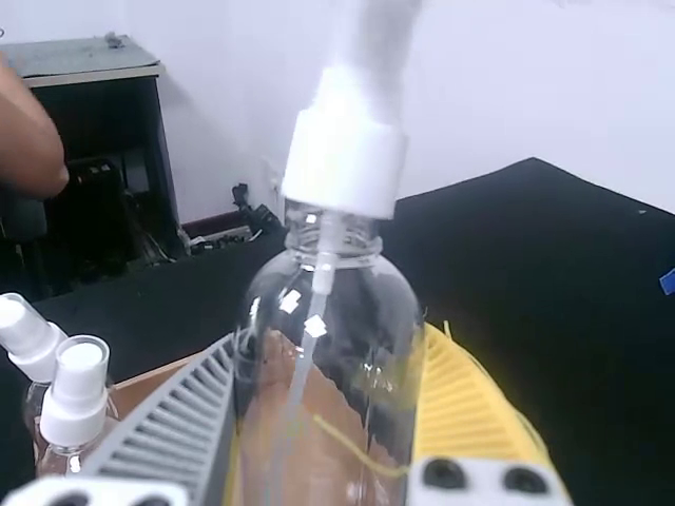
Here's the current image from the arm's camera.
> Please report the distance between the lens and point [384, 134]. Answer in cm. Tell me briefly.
Point [384, 134] has a depth from the camera of 9.1 centimeters.
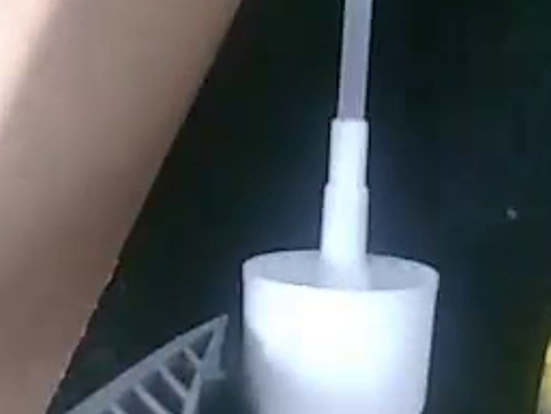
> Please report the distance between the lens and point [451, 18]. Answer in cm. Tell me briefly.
Point [451, 18] has a depth from the camera of 12.5 centimeters.
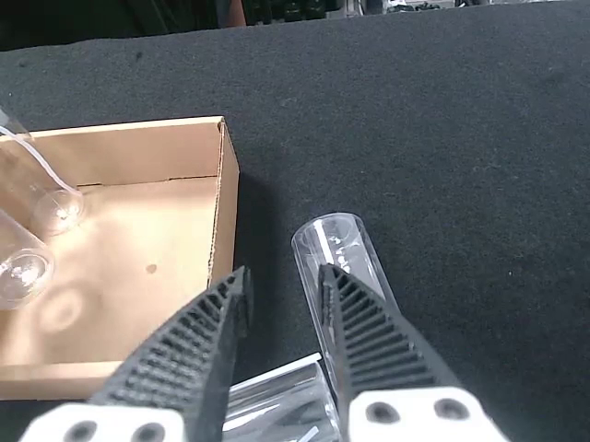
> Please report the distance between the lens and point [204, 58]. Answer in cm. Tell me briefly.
Point [204, 58] has a depth from the camera of 36.5 centimeters.
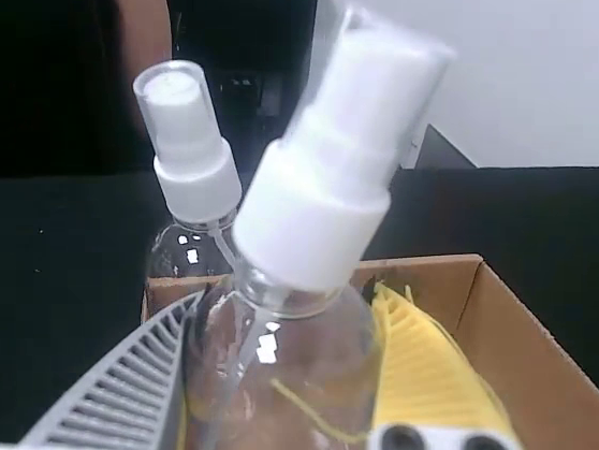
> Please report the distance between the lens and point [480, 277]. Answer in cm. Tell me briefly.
Point [480, 277] has a depth from the camera of 22.7 centimeters.
